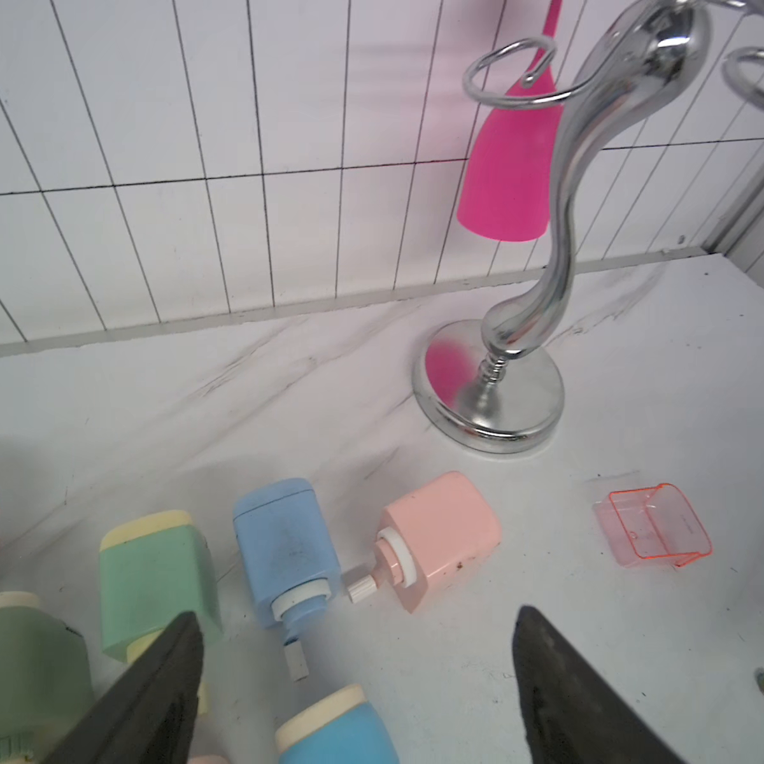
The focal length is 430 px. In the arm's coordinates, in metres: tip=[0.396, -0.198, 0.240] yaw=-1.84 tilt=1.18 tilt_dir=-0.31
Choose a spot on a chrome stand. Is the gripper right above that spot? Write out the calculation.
Chrome stand: pixel (486, 377)
Spot straight below the gripper: (315, 705)
Gap right in the picture ≈ 0.155 m
Gap up in the picture ≈ 0.242 m
Picture right, in the arm's axes = (cos(yaw), sin(yaw)) = (cos(-1.84), sin(-1.84)) = (-0.266, -0.964)
Picture up, in the arm's axes = (-sin(yaw), cos(yaw)) = (0.964, -0.266)
Move = gap right * picture right + gap up * picture up = 0.155 * (-0.266, -0.964) + 0.242 * (0.964, -0.266) = (0.192, -0.214) m
New position = tip + move = (0.396, -0.198) + (0.192, -0.214) = (0.588, -0.412) m
Length of the move = sqrt(0.192^2 + (-0.214)^2) = 0.288 m
Lined up (within 0.02 m)? 0.288 >= 0.02, so no
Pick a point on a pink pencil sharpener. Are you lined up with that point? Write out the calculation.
Pink pencil sharpener: pixel (647, 518)
Spot straight below the gripper: (315, 705)
Gap right in the picture ≈ 0.277 m
Gap up in the picture ≈ 0.128 m
Picture right, in the arm's axes = (cos(yaw), sin(yaw)) = (cos(-1.84), sin(-1.84)) = (-0.266, -0.964)
Picture up, in the arm's axes = (-sin(yaw), cos(yaw)) = (0.964, -0.266)
Move = gap right * picture right + gap up * picture up = 0.277 * (-0.266, -0.964) + 0.128 * (0.964, -0.266) = (0.050, -0.301) m
New position = tip + move = (0.396, -0.198) + (0.050, -0.301) = (0.446, -0.499) m
Length of the move = sqrt(0.050^2 + (-0.301)^2) = 0.305 m
Lined up (within 0.02 m)? 0.305 >= 0.02, so no
